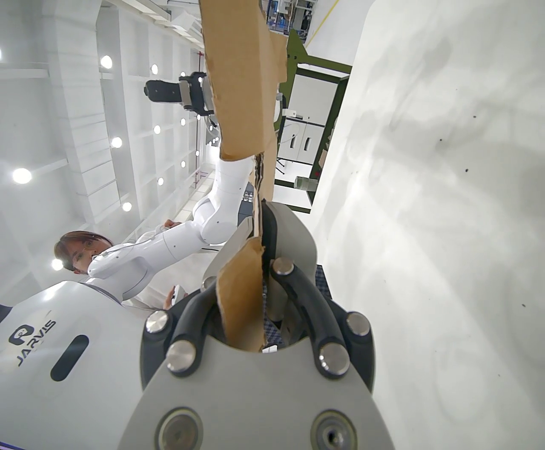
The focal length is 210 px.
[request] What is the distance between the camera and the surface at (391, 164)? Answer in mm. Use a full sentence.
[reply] The surface at (391, 164) has a depth from the camera of 297 mm.
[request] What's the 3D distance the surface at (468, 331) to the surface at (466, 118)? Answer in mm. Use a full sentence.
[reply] distance from the surface at (468, 331) to the surface at (466, 118) is roughly 199 mm
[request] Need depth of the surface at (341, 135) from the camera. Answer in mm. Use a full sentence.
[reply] As far as I can tell, the surface at (341, 135) is 497 mm from the camera.
